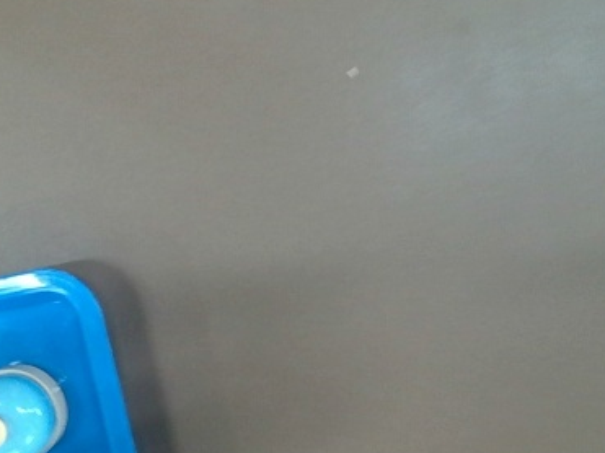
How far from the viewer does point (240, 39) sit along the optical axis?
1.316 ft

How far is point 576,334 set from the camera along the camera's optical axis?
40.1 cm

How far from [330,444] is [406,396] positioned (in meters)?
0.059

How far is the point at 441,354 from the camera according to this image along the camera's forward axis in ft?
1.326

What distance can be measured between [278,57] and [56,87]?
14.5 cm

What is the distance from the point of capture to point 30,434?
0.382 meters

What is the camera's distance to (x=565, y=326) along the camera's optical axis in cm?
40.1

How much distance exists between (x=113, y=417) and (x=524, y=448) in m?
0.263

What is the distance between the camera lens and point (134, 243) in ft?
1.340

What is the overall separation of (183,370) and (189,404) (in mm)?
24

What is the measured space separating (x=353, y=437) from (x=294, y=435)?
0.039 metres

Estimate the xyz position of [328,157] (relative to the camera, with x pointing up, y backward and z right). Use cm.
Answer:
(4.3, -40.2, 1.6)

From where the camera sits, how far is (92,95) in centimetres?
40.6

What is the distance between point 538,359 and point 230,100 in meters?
0.254

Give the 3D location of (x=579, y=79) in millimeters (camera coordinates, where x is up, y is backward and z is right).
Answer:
(89, -395, 167)

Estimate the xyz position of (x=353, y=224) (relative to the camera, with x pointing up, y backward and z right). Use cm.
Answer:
(0.1, -40.3, 3.1)

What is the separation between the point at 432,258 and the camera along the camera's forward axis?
40.2cm

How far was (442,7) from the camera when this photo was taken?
396mm
